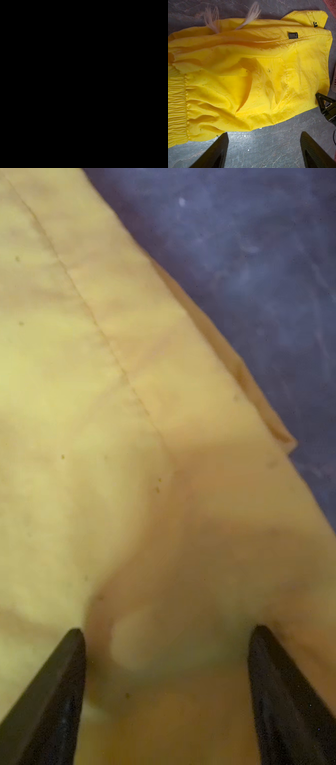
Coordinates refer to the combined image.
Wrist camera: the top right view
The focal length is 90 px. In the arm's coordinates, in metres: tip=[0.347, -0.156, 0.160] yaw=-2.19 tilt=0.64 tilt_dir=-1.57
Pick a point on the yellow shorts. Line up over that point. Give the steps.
Yellow shorts: at (261, 81)
Spot straight below the gripper: (234, 105)
Gap right in the picture ≈ 0.060 m
Gap up in the picture ≈ 0.043 m
Picture right, in the arm's axes = (cos(yaw), sin(yaw)) = (cos(-2.19), sin(-2.19)) = (-0.580, -0.814)
Picture up, in the arm's axes = (-sin(yaw), cos(yaw)) = (0.814, -0.580)
Move = gap right × picture right + gap up × picture up = 0.060 × (-0.580, -0.814) + 0.043 × (0.814, -0.580) = (0.000, -0.074) m
New position = tip + move = (0.347, -0.156) + (0.000, -0.074) = (0.347, -0.230) m
Length of the move = √(0.000² + (-0.074)²) = 0.074 m
Lined up before moving (within 0.02 m)? 0.074 ≥ 0.02, so no
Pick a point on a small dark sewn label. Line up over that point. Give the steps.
Small dark sewn label: at (292, 35)
Spot straight below the gripper: (234, 105)
Gap right in the picture ≈ 0.169 m
Gap up in the picture ≈ 0.157 m
Picture right, in the arm's axes = (cos(yaw), sin(yaw)) = (cos(-2.19), sin(-2.19)) = (-0.580, -0.814)
Picture up, in the arm's axes = (-sin(yaw), cos(yaw)) = (0.814, -0.580)
Move = gap right × picture right + gap up × picture up = 0.169 × (-0.580, -0.814) + 0.157 × (0.814, -0.580) = (0.030, -0.229) m
New position = tip + move = (0.347, -0.156) + (0.030, -0.229) = (0.377, -0.385) m
Length of the move = √(0.030² + (-0.229)²) = 0.231 m
Lined up before moving (within 0.02 m)? 0.231 ≥ 0.02, so no
